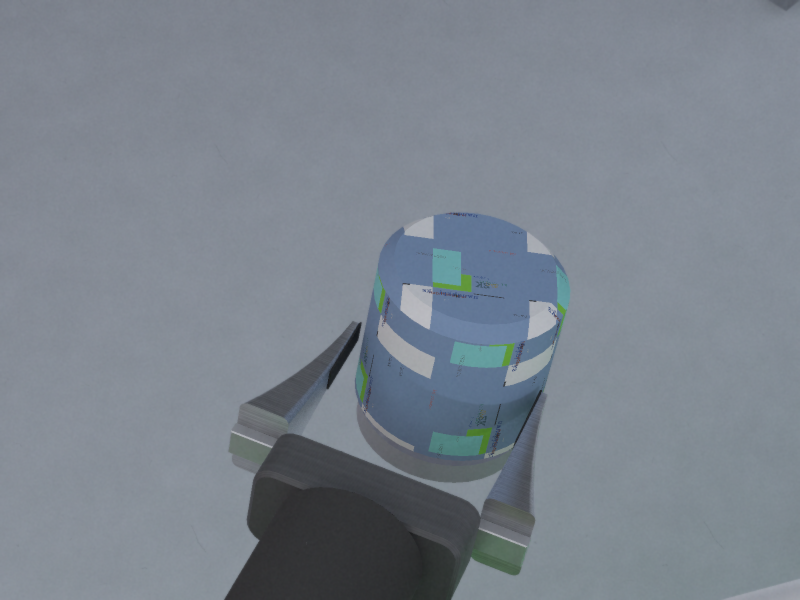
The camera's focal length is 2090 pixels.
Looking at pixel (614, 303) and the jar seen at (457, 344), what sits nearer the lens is the jar seen at (457, 344).
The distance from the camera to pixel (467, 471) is 0.9 m.
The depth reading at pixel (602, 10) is 2.5 m.
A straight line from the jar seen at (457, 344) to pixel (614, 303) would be 1.4 m long.
